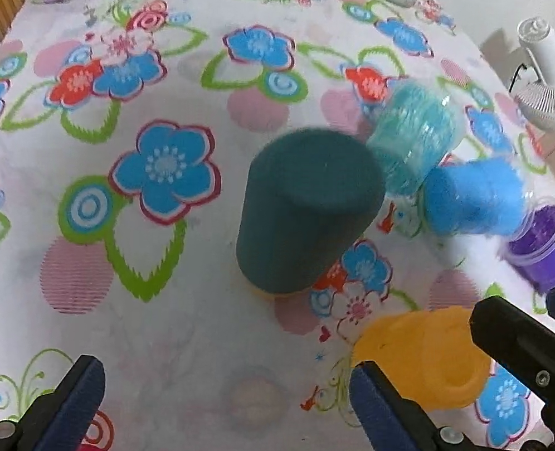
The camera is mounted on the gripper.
Q1. How much farther from the viewer is the point at (104, 178) than the dark teal cup at (302, 212)? Answer in a sentence.
A1. Depth-wise, the point at (104, 178) exceeds the dark teal cup at (302, 212) by 10.7 centimeters.

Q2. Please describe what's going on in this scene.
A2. Several colourful cup-like objects lie on a white tablecloth printed with flowers, leaves and dots. A dark teal one is near the middle, with pale aqua, blue, purple and orange ones to its right. Dark gripper parts show along the bottom and right edges.

Q3. Depth reading at the point at (384, 241)? Answer in a sentence.
A3. The estimated depth of the point at (384, 241) from the camera is 25.9 centimeters.

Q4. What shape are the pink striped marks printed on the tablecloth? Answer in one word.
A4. Round

Q5. Using depth, how far is the point at (399, 8) from the dark teal cup at (302, 212)? Answer in a sentence.
A5. A string stretched from the point at (399, 8) to the dark teal cup at (302, 212) would measure 50.7 centimeters.

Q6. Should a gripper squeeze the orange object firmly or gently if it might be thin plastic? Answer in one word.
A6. Gently

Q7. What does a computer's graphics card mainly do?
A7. Renders images for the display

